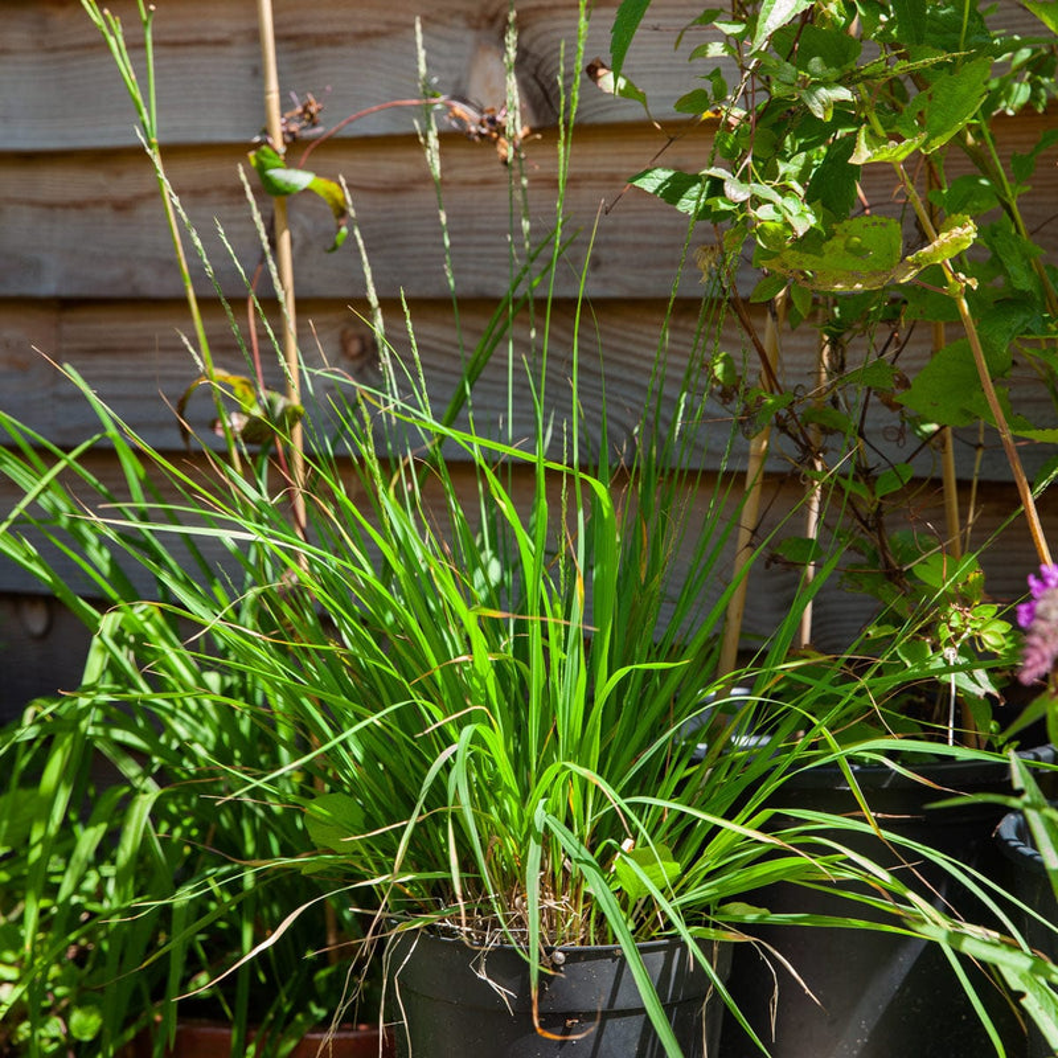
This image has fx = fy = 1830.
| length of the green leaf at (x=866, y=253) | 0.4 feet |
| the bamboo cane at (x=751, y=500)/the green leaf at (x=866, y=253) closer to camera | the green leaf |
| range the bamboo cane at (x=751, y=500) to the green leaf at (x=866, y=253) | 0.9 feet |
